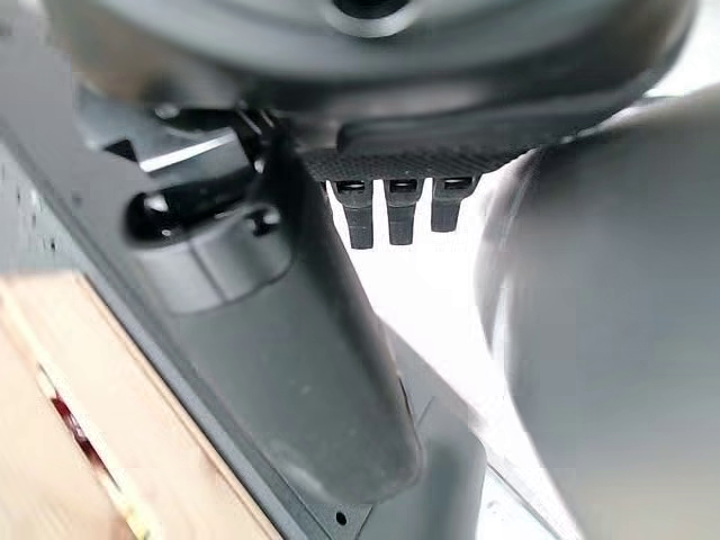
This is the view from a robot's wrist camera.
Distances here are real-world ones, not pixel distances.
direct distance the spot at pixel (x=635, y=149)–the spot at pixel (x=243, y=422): 4.2 inches
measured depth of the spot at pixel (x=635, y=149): 2.9 inches
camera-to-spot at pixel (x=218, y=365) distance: 2.8 inches
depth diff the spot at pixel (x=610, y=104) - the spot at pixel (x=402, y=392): -1.9 inches
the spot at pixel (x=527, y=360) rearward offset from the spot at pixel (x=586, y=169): 1.0 inches
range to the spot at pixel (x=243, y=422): 3.3 inches
